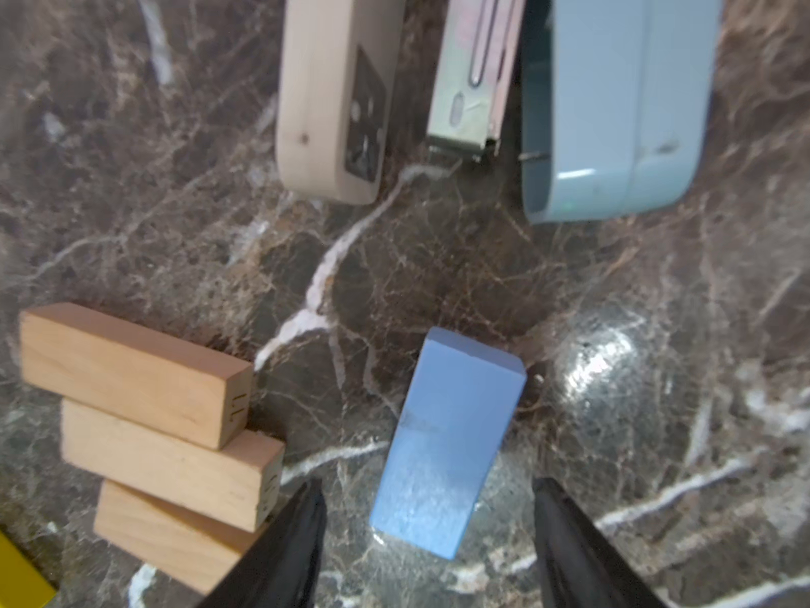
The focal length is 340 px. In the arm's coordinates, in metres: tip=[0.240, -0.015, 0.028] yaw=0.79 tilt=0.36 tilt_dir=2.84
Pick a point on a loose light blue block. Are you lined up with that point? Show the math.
Loose light blue block: at (449, 442)
Going straight down, the gripper lands at: (432, 487)
Offset right in the picture ~ 0.005 m
Offset up in the picture ~ 0.015 m
Picture right, in the arm's axes = (cos(yaw), sin(yaw)) = (cos(0.79), sin(0.79)) = (0.704, 0.710)
Picture up, in the arm's axes = (-sin(yaw), cos(yaw)) = (-0.710, 0.704)
Move = offset right * picture right + offset up * picture up = 0.005 * (0.704, 0.710) + 0.015 * (-0.710, 0.704) = (-0.007, 0.014) m
Goal = tip + move = (0.240, -0.015) + (-0.007, 0.014) = (0.233, -0.001) m
Distance to move = sqrt((-0.007)**2 + 0.014**2) = 0.016 m
Lined up (within 0.02 m)? 0.016 < 0.02, so yes
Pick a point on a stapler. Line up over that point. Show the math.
Stapler: at (619, 105)
Going straight down, the gripper lands at: (432, 487)
Offset right in the picture ~ 0.036 m
Offset up in the picture ~ 0.088 m
Picture right, in the arm's axes = (cos(yaw), sin(yaw)) = (cos(0.79), sin(0.79)) = (0.704, 0.710)
Picture up, in the arm's axes = (-sin(yaw), cos(yaw)) = (-0.710, 0.704)
Move = offset right * picture right + offset up * picture up = 0.036 * (0.704, 0.710) + 0.088 * (-0.710, 0.704) = (-0.037, 0.088) m
Goal = tip + move = (0.240, -0.015) + (-0.037, 0.088) = (0.203, 0.073) m
Distance to move = sqrt((-0.037)**2 + 0.088**2) = 0.095 m
Lined up to begin with (within 0.02 m)? 0.095 >= 0.02, so no
